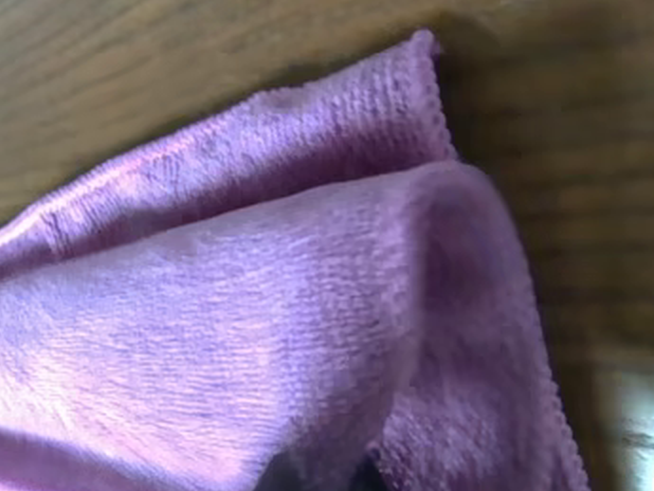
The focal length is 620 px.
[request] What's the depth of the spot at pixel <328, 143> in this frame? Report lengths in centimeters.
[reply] Approximately 11.4cm
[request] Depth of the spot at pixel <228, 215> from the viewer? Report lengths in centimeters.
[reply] Approximately 12.6cm
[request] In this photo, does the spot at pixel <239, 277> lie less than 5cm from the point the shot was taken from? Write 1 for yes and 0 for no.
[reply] 0
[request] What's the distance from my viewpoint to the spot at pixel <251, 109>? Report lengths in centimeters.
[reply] Approximately 12.7cm
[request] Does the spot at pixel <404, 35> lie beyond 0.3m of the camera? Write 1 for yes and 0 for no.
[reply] 0
